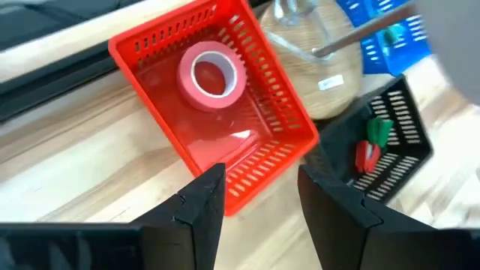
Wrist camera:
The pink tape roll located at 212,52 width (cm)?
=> I'd say 6 centimeters.
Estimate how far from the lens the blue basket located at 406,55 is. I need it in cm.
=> Estimated at 32 centimeters.
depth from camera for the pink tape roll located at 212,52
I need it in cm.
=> Roughly 22 centimeters from the viewpoint.
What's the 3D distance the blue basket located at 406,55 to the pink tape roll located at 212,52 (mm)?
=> Roughly 263 millimeters in a straight line.
